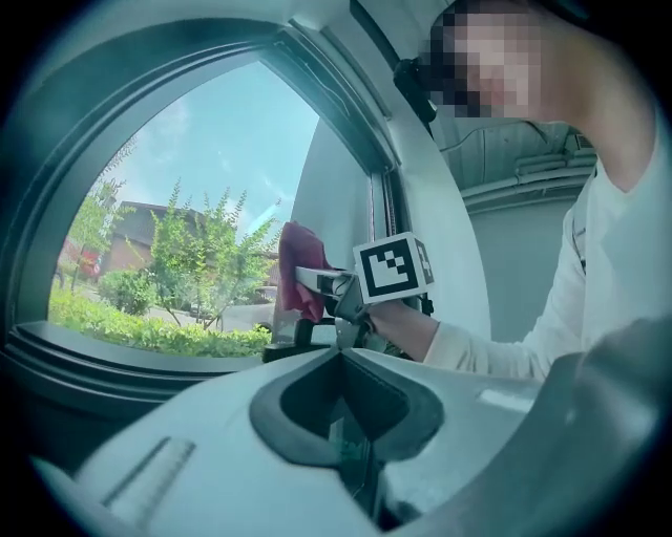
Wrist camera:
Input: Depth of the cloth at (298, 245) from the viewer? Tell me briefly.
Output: Approximately 256 millimetres.
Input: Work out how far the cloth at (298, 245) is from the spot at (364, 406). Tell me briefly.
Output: Around 230 millimetres.
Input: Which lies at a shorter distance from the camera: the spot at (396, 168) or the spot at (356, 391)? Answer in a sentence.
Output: The spot at (356, 391) is nearer.
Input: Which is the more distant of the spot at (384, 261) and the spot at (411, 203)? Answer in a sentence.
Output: The spot at (411, 203) is farther.
